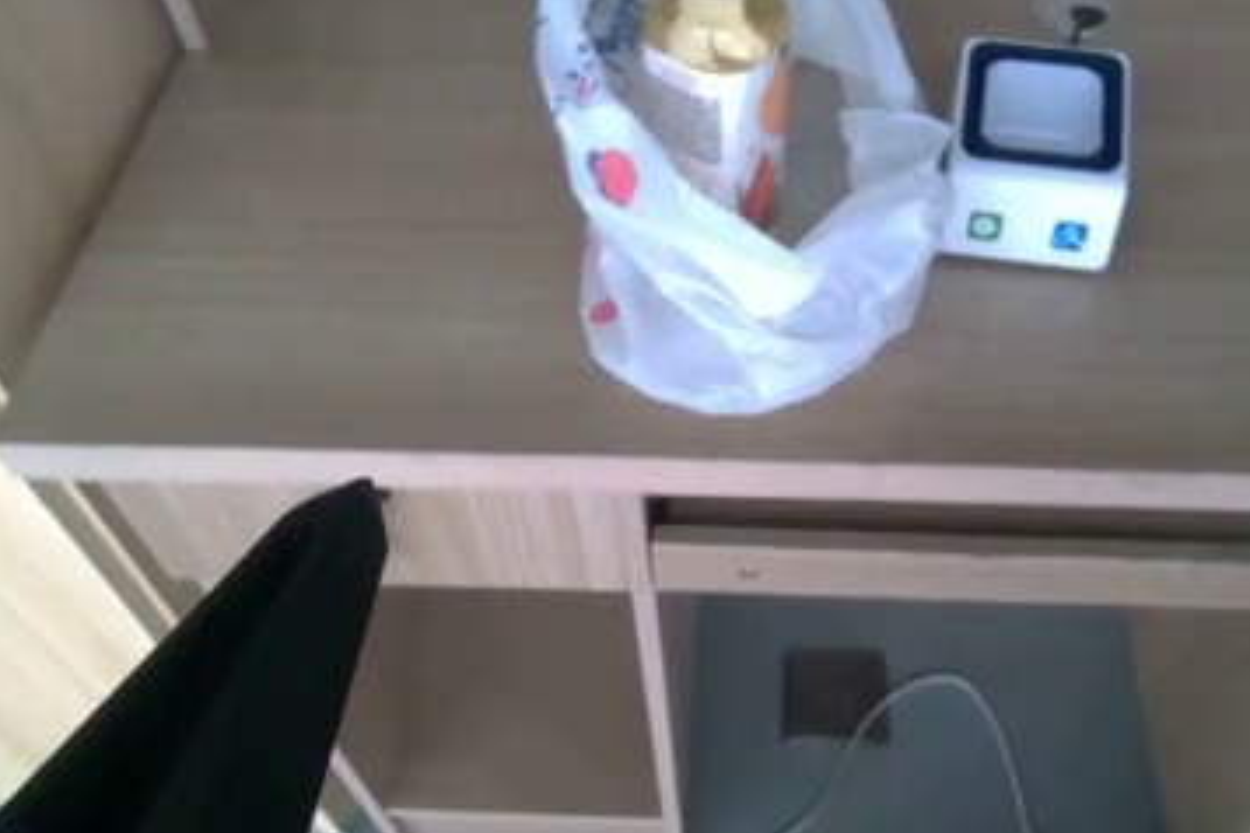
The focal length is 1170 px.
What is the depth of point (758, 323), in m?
0.513
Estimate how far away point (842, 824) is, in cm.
119.1
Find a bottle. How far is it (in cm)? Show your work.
Pixel: (712, 33)
Edges: (646, 68), (786, 68)
Apparent span = 786 - 646 = 140 px
Real span ≈ 6.6 cm
Distance = focal length * real span / apparent span = 1170 * 6.6 / 140 = 55.2 cm
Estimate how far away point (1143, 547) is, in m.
0.645
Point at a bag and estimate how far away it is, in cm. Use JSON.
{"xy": [737, 323], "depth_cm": 51.5}
